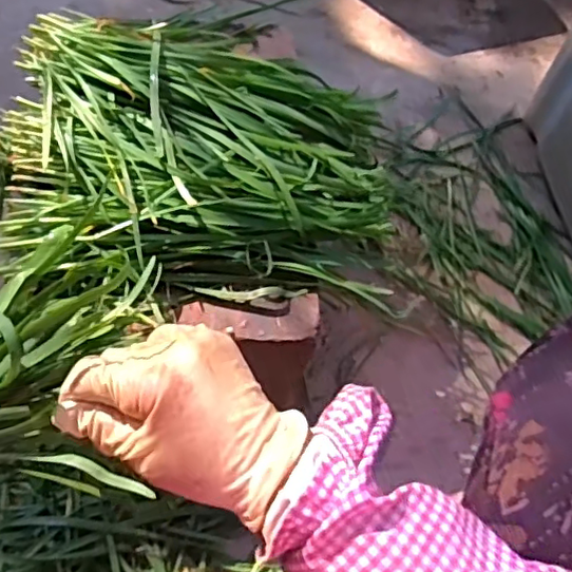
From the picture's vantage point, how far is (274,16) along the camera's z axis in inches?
39.06

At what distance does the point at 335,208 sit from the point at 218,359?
1.037ft

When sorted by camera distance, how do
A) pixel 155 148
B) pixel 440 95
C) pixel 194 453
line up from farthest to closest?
pixel 440 95
pixel 155 148
pixel 194 453

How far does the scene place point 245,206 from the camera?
0.58m

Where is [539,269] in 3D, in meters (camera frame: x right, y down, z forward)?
(0.314, -0.029, 0.876)

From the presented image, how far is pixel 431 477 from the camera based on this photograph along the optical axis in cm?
73.3

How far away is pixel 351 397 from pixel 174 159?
0.30m

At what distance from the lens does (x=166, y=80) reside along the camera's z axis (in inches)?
23.55

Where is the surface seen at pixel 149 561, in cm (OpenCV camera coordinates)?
(-13.8, 26.5, 63.3)

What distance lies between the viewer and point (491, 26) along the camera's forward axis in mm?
1068

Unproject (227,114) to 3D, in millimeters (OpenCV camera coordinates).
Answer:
(-59, -173, 605)

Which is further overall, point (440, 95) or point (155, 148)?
point (440, 95)

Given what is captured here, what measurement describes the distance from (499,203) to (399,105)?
20.3cm

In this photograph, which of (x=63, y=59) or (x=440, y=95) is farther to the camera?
(x=440, y=95)

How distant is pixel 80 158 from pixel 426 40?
0.72m

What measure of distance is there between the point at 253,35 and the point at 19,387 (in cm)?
55.1

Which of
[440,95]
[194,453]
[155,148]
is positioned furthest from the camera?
[440,95]

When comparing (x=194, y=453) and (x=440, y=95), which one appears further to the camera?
(x=440, y=95)

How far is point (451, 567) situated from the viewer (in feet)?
1.04

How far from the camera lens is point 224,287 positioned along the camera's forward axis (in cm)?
57.3

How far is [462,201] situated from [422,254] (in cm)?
11.4

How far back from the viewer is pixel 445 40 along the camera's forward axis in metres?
1.03

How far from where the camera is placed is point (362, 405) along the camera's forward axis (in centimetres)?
34.5
